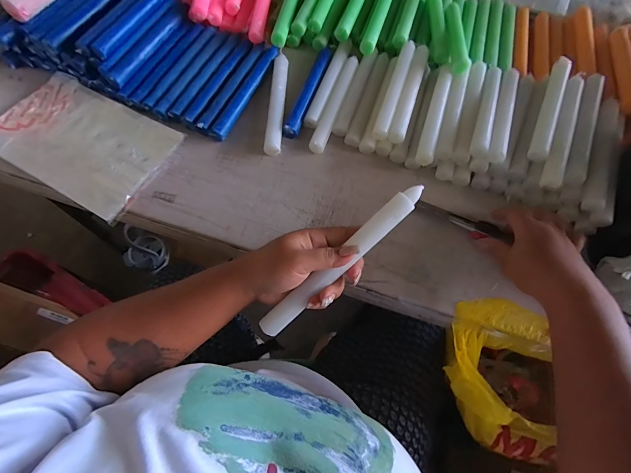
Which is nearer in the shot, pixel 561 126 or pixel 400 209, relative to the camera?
pixel 400 209

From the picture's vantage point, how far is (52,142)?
0.468 metres

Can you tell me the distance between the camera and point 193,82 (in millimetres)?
499

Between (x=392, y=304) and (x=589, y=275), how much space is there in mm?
192

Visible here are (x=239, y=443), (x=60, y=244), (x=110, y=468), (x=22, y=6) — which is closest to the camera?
(x=110, y=468)

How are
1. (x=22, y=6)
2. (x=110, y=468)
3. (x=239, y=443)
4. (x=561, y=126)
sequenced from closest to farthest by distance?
(x=110, y=468) → (x=239, y=443) → (x=561, y=126) → (x=22, y=6)

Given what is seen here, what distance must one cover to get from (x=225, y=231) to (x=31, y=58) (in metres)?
0.449

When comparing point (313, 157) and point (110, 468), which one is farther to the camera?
point (313, 157)

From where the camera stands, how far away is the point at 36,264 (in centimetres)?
92.5

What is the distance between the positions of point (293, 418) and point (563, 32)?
28.97 inches

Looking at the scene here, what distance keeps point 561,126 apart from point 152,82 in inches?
22.59

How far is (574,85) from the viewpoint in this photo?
1.530ft

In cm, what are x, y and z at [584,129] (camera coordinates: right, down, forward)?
(34.7, -13.8, 42.6)

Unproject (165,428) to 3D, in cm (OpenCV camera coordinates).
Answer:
(-9.7, 12.4, 21.3)

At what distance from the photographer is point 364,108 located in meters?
0.483

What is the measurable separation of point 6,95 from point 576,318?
0.820 m

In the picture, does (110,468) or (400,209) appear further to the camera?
(400,209)

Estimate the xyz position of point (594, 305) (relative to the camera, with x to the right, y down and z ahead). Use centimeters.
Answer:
(24.1, 5.9, 28.5)

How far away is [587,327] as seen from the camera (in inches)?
11.08

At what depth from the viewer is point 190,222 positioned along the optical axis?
0.422 meters

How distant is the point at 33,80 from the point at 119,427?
604mm

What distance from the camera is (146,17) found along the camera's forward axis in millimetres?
531

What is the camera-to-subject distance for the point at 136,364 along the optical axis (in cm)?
30.6
